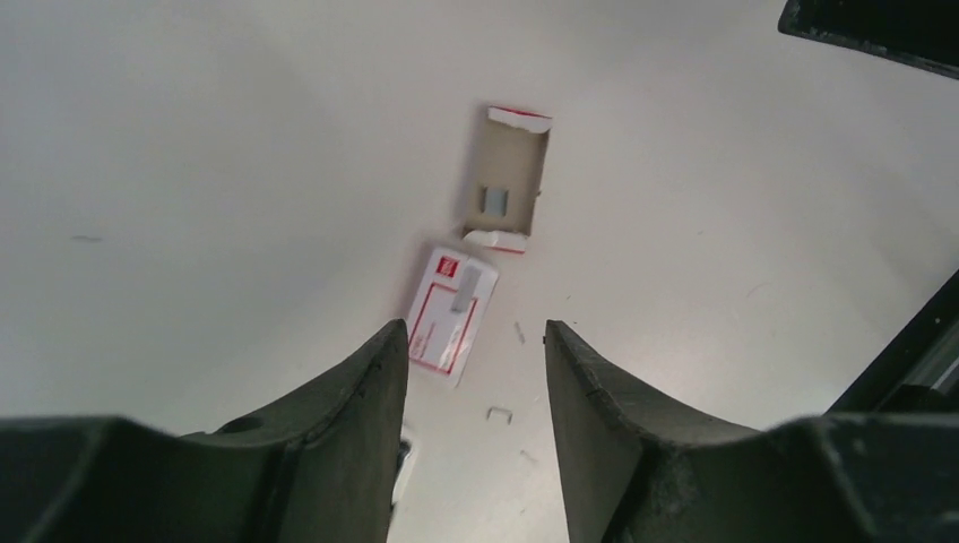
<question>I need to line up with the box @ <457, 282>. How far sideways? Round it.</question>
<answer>1 centimeter to the left</answer>
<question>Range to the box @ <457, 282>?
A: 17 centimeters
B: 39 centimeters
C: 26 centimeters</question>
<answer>C: 26 centimeters</answer>
